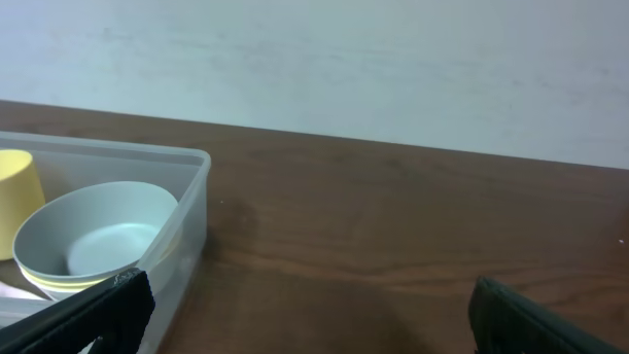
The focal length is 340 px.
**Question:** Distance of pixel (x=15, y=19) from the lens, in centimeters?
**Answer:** 55.1 centimeters, roughly.

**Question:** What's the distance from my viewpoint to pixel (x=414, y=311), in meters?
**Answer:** 0.300 meters.

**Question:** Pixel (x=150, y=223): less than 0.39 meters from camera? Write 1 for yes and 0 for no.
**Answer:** 1

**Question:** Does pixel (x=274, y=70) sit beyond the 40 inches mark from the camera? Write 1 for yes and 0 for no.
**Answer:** 0

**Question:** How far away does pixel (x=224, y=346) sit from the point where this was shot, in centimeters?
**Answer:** Estimated at 25.6 centimeters.

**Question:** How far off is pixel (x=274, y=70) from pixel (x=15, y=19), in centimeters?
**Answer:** 45.0 centimeters or so.

